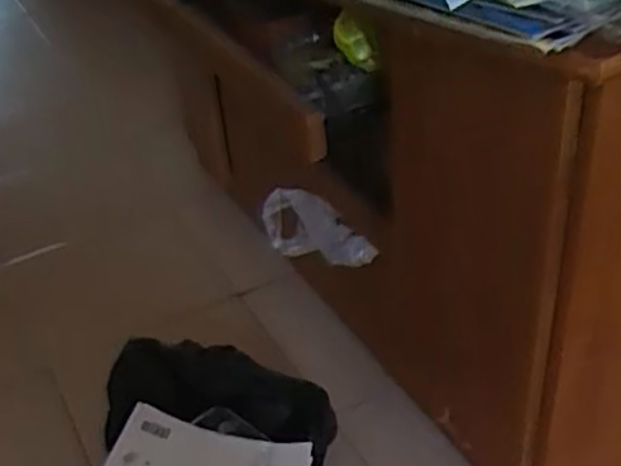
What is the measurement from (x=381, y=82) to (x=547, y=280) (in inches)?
9.70

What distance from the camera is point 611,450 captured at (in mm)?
874

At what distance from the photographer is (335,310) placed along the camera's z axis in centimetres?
119.0

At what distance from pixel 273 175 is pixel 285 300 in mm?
204

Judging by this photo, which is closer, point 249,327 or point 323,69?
point 323,69

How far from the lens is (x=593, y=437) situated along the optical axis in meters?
0.86

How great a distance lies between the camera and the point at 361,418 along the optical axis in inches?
44.59

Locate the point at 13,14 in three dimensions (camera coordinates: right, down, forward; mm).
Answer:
(-859, -631, 2337)

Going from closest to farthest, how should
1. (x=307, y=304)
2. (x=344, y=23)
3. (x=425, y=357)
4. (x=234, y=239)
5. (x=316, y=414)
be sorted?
1. (x=344, y=23)
2. (x=316, y=414)
3. (x=425, y=357)
4. (x=307, y=304)
5. (x=234, y=239)

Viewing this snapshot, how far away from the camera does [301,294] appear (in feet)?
4.04

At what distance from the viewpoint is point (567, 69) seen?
541 mm

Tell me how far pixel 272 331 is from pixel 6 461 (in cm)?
93.2

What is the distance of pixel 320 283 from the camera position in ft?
3.90

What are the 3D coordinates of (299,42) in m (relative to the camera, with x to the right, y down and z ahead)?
(-0.012, -0.206, 0.872)

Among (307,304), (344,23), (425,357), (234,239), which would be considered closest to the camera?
(344,23)

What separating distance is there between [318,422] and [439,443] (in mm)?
224

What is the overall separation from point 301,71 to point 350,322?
1.486ft

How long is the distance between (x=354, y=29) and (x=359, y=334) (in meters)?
0.49

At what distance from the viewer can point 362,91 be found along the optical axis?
82.2cm

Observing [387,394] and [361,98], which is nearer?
[361,98]

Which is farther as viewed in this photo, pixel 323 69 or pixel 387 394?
pixel 387 394

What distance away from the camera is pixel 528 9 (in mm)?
543

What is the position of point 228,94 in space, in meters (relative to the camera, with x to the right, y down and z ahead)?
(-0.114, -0.192, 1.117)
